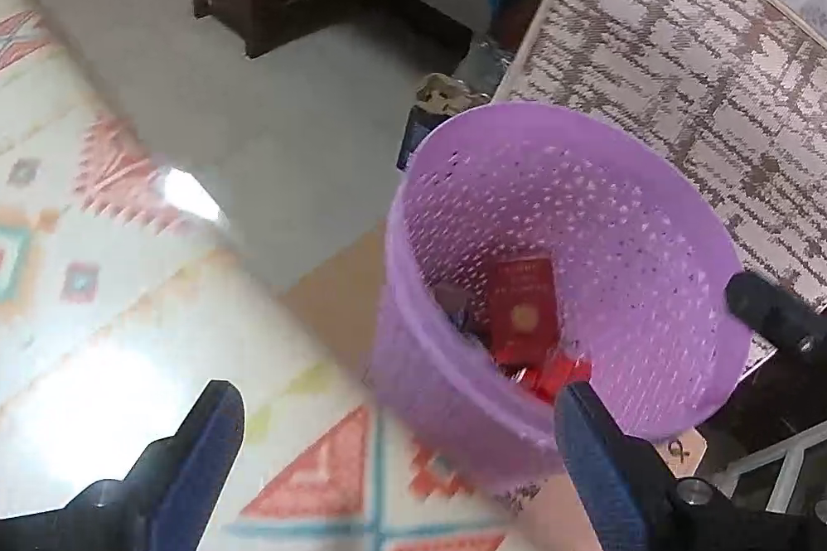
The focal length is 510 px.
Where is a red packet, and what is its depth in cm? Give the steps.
Position in the image: (520, 290)
Edge pixels: (518, 259), (527, 365)
Apparent span = sqrt((527 - 518)^2 + (365 - 259)^2) = 106 px
Physical span: about 8.5 cm
Distance = focal length * physical span / apparent span = 510 * 8.5 / 106 = 40.9 cm
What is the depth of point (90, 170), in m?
0.234
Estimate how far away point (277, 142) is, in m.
1.292
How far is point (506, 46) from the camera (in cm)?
107.0
